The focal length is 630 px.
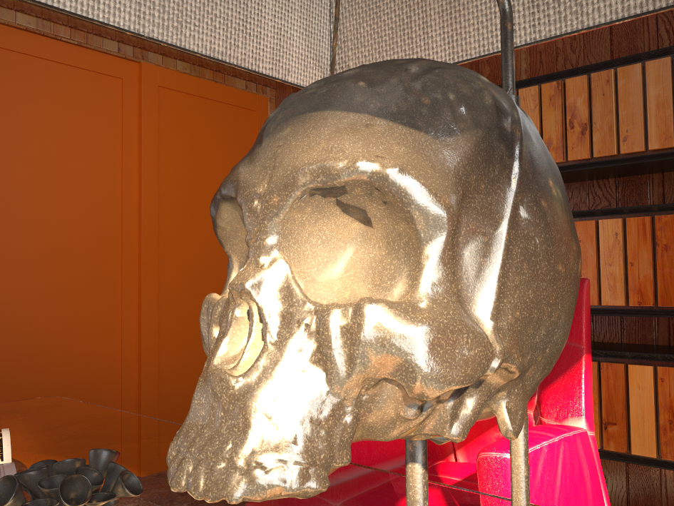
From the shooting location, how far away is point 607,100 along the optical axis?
228 centimetres

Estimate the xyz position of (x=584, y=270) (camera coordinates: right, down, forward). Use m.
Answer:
(0.91, 0.07, 2.32)

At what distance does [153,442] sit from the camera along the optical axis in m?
1.29

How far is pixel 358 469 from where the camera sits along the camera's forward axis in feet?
3.56

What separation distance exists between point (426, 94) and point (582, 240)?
229 centimetres

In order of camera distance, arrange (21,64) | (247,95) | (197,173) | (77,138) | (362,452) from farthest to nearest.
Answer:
1. (247,95)
2. (197,173)
3. (77,138)
4. (21,64)
5. (362,452)

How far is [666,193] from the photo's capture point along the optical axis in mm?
2433

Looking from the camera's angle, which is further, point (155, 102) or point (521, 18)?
point (155, 102)

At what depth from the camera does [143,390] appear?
3.12m

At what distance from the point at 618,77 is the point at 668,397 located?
113cm

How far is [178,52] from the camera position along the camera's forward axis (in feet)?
10.9

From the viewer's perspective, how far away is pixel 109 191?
10.1ft

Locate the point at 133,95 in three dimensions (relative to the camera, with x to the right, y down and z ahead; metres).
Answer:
(-1.02, -0.79, 3.17)

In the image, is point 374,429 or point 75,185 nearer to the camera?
point 374,429

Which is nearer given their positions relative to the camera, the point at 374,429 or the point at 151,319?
the point at 374,429

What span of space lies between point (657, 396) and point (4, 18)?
2962 mm

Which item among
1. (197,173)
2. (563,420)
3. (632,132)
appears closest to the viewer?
(563,420)

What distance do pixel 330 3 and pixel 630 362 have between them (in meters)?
2.14

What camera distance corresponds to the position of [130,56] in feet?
10.3

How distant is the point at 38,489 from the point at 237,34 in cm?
39

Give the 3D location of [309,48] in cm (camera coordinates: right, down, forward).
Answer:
(-2, -14, 44)

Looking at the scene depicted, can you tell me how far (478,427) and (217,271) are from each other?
82.5 inches

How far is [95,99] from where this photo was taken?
3027 millimetres
